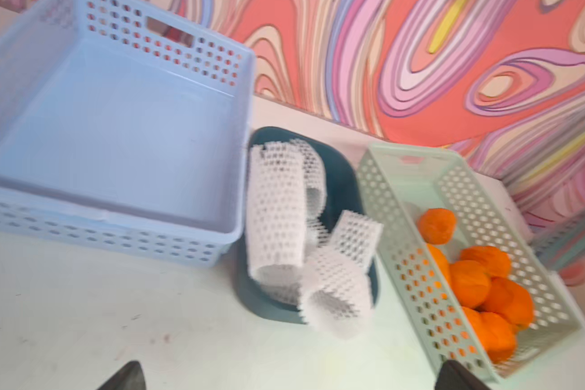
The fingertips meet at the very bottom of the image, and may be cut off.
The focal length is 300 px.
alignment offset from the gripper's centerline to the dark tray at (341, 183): Right by 7.9 cm and down by 9.4 cm
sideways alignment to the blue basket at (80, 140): Left by 24.7 cm
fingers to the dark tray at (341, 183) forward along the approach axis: 37.6 cm
